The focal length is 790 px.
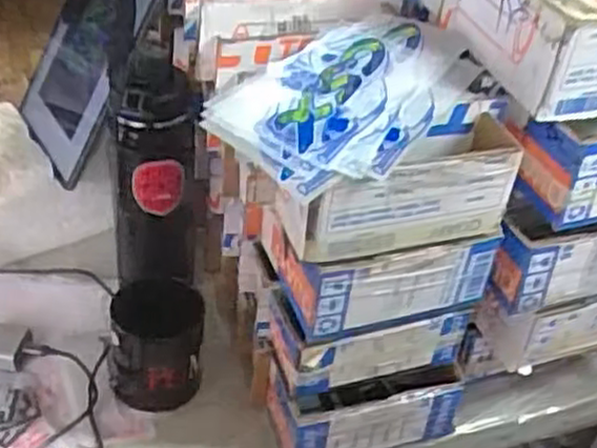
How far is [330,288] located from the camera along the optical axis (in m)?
0.55

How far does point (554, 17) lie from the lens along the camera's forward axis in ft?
1.68

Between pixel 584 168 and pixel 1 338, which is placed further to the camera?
pixel 1 338

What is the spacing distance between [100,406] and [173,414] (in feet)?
0.22

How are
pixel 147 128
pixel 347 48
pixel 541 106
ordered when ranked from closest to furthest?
pixel 541 106, pixel 347 48, pixel 147 128

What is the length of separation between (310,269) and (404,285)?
7.5 centimetres

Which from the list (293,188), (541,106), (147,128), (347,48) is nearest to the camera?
(293,188)

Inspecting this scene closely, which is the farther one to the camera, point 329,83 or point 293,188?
point 329,83

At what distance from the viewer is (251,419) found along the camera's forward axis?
0.73 m

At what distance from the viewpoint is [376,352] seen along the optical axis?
2.099ft

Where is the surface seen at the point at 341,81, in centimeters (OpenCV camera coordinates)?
(3.0, -10.1, 55.6)

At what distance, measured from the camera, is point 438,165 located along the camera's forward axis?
0.50 m

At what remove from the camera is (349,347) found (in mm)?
622

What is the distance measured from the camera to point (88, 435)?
27.72 inches

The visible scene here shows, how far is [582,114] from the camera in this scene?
566 millimetres

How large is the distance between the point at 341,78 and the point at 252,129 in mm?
101

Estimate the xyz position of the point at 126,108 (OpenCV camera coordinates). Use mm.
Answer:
(-145, -98, 674)

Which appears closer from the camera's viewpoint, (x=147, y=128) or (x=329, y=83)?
(x=329, y=83)

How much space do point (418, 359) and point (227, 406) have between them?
0.20 m

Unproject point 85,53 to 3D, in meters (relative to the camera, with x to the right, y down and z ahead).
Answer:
(-0.226, -0.182, 0.849)

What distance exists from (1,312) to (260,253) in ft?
0.97

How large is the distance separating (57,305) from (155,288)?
163mm

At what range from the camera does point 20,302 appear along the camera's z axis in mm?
825
